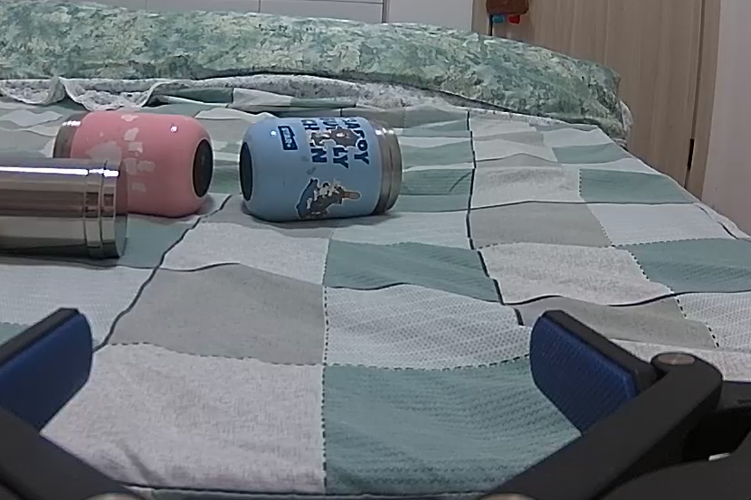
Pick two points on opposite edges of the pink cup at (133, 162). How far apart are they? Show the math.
Physical span ~ 12.6 cm
Endpoints: (55, 156), (210, 169)
Apparent span = sqrt((210 - 55)**2 + (169 - 156)**2) = 156 px
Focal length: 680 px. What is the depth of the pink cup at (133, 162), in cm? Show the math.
Distance from the camera = focal length * physical span / apparent span = 680 * 12.6 / 156 = 54.9 cm
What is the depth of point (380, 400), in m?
0.248
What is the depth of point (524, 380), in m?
0.257
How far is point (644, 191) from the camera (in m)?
0.558
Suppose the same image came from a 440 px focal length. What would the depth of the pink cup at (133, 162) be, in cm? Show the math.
Distance from the camera = focal length * physical span / apparent span = 440 * 12.6 / 156 = 35.5 cm
